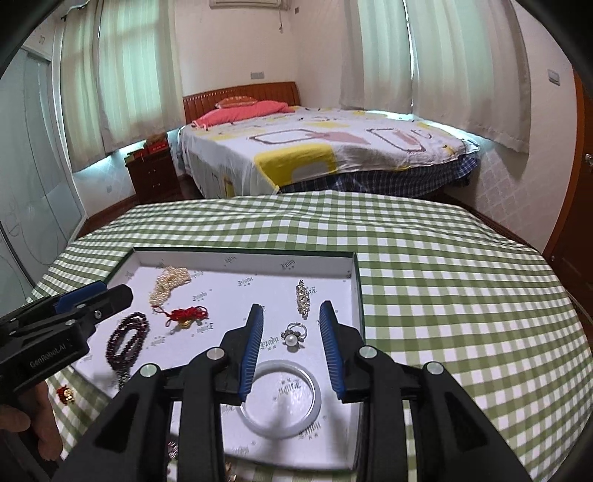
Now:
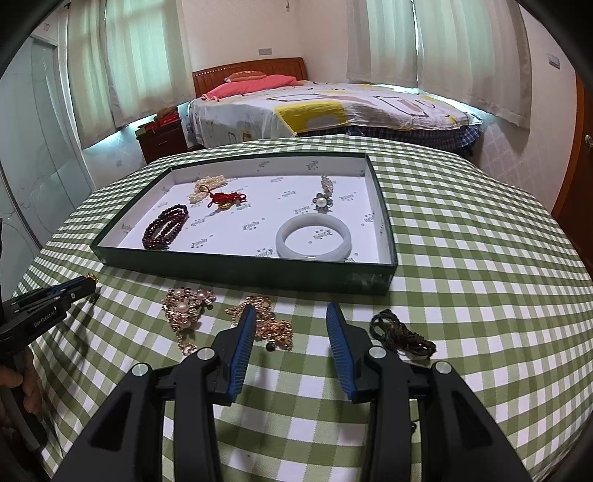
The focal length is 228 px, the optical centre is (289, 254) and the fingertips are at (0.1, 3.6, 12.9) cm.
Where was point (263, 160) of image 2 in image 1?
[229, 256]
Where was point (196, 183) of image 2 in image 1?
[158, 278]
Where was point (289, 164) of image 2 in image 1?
[260, 261]
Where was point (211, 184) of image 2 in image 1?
[173, 281]
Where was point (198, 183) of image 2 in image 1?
[160, 280]
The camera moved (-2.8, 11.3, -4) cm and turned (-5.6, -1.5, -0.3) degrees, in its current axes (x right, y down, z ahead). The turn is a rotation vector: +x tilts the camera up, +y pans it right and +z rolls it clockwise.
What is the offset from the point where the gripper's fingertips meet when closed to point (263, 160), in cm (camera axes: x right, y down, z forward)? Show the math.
Match in image 1: (229, 256)
Lens distortion: too large to triangulate
Depth ≈ 31.6 cm
Right of the camera ≈ -3.9 cm
Down from the camera ≈ -14.0 cm
Offset = (right, down, depth) - fingertips = (-3.9, -14.0, 31.6) - (0.1, 3.6, 12.9) = (-4.0, -17.6, 18.7) cm
Between the fingers? no
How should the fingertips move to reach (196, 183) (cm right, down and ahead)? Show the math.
Match in image 1: (158, 278)
Lens distortion: too large to triangulate
Depth ≈ 30.7 cm
Right of the camera ≈ -13.8 cm
Down from the camera ≈ -10.6 cm
Offset = (right, down, depth) - fingertips = (-13.8, -10.6, 30.7) - (0.1, 3.6, 12.9) = (-13.9, -14.2, 17.8) cm
Between the fingers? no
